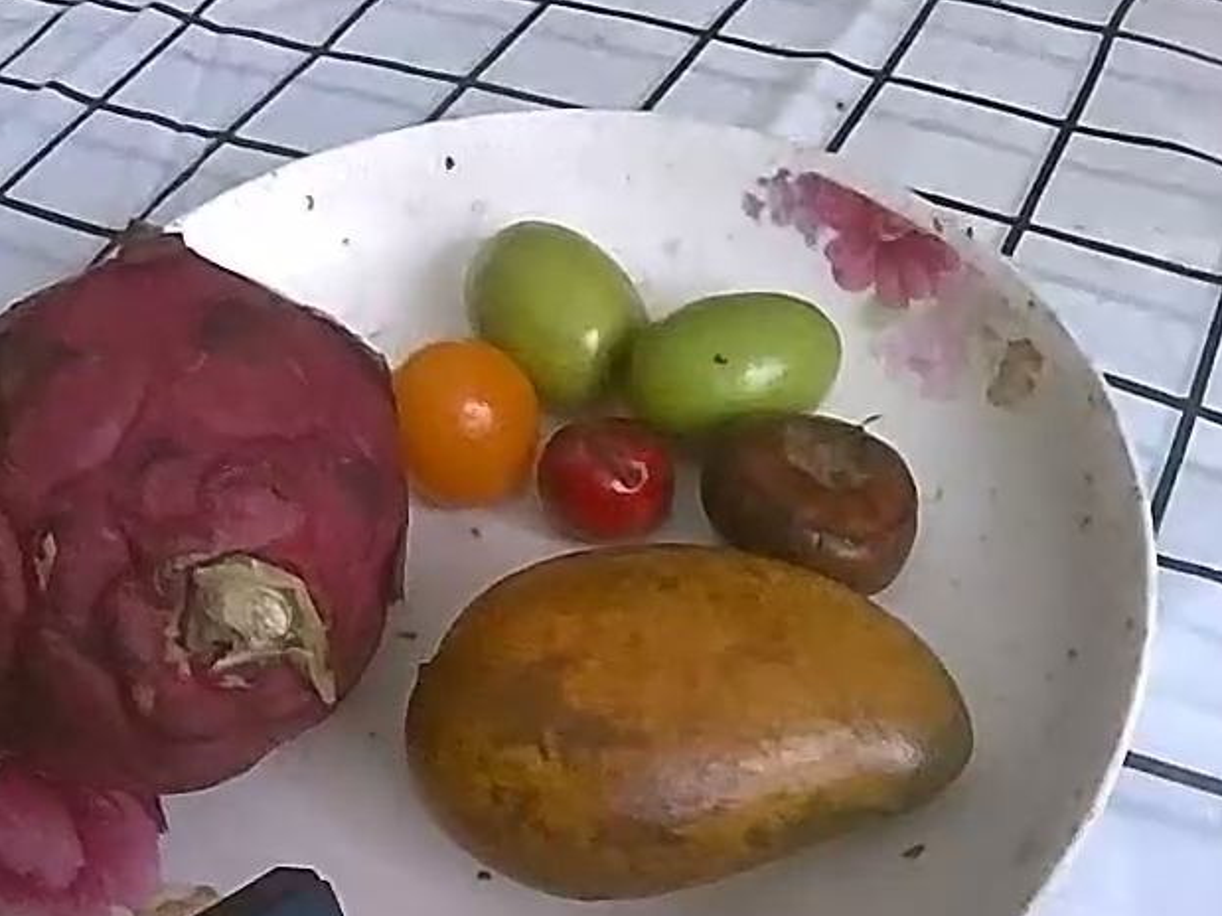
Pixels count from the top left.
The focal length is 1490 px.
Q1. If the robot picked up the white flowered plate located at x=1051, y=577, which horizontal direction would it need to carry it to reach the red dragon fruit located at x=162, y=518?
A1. Left.

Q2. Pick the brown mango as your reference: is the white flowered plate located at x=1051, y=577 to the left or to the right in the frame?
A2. Right.

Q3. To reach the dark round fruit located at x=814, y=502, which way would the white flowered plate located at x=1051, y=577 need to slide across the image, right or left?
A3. Left.

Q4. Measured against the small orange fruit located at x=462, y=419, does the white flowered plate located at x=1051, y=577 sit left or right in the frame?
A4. Right.

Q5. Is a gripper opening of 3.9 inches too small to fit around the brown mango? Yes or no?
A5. No.

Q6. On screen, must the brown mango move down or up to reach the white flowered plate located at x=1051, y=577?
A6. Up.

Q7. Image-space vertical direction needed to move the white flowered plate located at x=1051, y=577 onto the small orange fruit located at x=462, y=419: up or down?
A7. Up.

